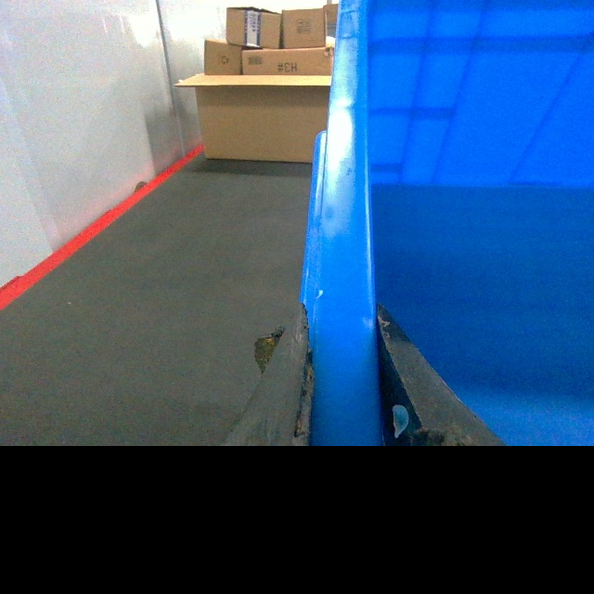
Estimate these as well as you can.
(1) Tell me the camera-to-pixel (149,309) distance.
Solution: 561mm
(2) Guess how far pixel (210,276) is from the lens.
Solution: 639mm
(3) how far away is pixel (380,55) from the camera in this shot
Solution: 238mm
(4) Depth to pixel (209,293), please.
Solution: 595mm
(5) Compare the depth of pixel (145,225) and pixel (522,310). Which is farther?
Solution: pixel (145,225)
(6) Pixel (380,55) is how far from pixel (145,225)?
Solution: 709mm
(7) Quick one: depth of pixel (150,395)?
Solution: 423mm
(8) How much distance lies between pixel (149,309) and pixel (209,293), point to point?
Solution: 90mm
